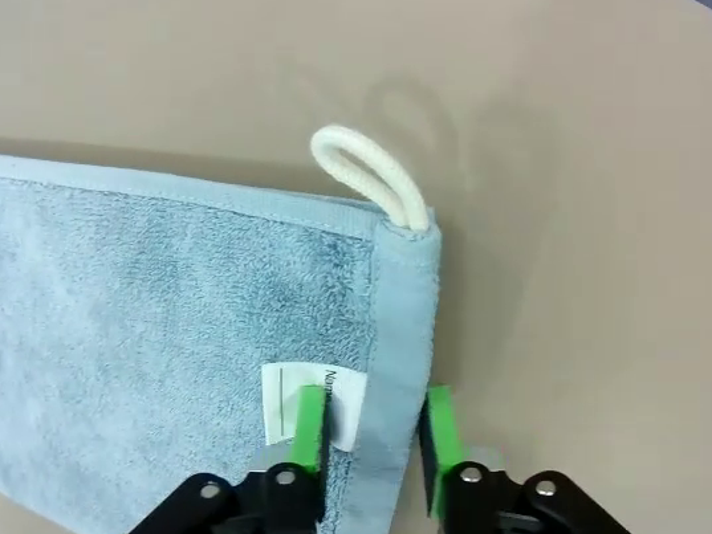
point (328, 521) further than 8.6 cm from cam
yes
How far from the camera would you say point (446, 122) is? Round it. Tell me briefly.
13 cm from the camera.
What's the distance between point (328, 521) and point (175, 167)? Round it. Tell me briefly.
approx 13 cm
